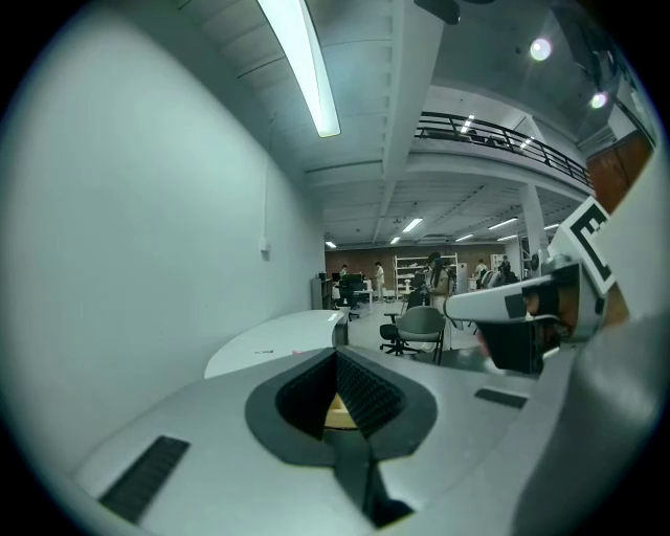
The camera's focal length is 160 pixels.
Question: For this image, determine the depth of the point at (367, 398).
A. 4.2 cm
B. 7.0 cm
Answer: B.

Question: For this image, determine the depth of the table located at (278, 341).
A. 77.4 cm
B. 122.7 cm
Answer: A.

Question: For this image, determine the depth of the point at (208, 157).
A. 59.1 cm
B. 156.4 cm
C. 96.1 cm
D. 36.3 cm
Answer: A.

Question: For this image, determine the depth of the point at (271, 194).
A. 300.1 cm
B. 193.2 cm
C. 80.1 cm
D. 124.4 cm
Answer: D.

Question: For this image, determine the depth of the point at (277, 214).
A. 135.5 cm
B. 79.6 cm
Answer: A.

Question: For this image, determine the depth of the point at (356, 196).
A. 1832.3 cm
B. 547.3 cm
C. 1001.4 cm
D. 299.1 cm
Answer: D.

